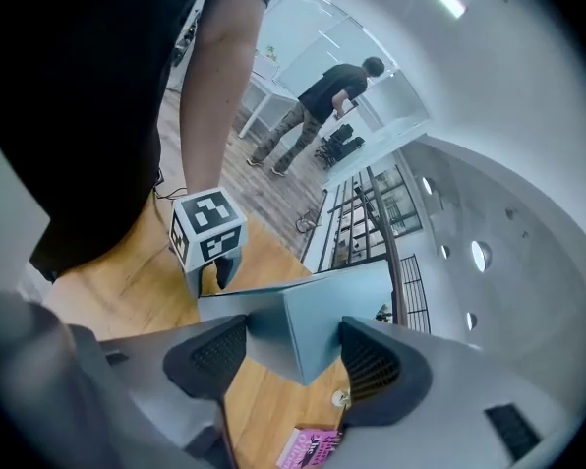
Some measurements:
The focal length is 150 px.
how far is the surface at (x=322, y=169) from the surface at (x=419, y=175) in real life
(in metres)
=> approximately 3.63 metres
From the camera, how far is the surface at (x=322, y=169) (metres)?
=> approximately 3.41 metres
At what distance from the camera does the surface at (x=274, y=272) appear (metres)?
=> approximately 0.45 metres
is the surface at (x=419, y=175) more distant from the lens than the surface at (x=318, y=172)
=> yes
Give me the range from the camera to the surface at (x=278, y=212). (in metres)
=> approximately 1.80 metres
Let me know the depth of the surface at (x=259, y=185). (in metres)
=> approximately 1.75 metres
what depth is the surface at (x=320, y=247) at
(in metres)
=> approximately 1.83 metres
